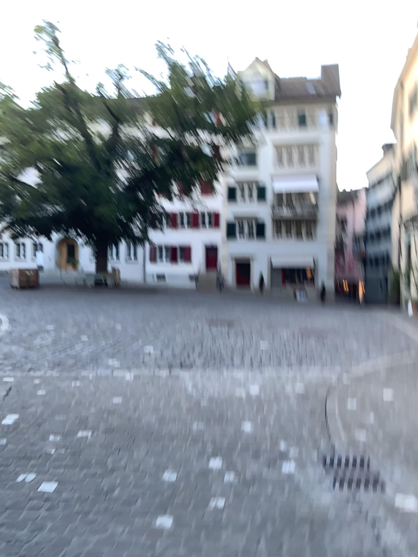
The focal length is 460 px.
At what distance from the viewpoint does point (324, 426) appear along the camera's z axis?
152 inches

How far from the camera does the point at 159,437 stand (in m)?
3.59

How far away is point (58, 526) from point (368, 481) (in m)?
1.87

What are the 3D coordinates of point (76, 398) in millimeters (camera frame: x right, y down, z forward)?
(-1268, 1209, 4465)

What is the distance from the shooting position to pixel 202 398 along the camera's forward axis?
4.55 m

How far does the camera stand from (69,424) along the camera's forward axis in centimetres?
380

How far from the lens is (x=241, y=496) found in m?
2.74

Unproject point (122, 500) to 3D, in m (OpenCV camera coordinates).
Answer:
(-0.49, 1.30, 2.65)

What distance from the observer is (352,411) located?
4.15m

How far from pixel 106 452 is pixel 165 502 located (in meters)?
0.80

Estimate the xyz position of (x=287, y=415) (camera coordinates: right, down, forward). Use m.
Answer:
(0.70, 1.26, 4.09)

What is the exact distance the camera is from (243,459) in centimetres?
325

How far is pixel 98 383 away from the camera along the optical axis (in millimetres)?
4977

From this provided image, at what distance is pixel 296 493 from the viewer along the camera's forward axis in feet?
9.13

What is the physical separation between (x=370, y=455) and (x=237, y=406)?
1.33 m
